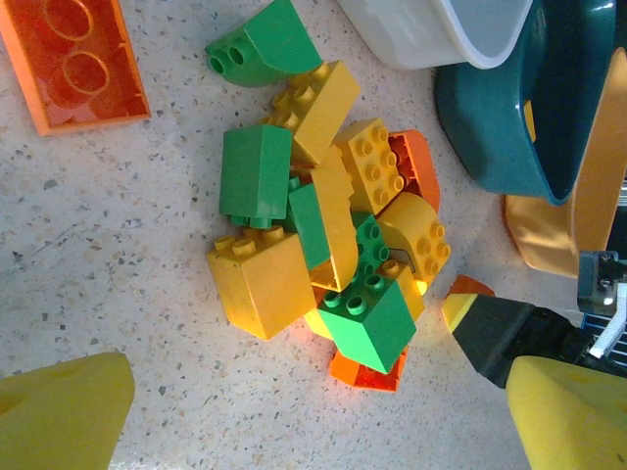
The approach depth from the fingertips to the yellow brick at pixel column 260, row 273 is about 0.066 metres.
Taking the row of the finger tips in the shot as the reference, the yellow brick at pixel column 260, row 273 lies above it.
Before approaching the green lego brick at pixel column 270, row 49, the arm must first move 0.020 metres to the left and 0.070 metres up.
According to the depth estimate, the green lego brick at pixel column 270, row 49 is 0.152 metres from the camera.
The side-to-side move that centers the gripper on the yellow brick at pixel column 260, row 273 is 0.025 metres to the left.
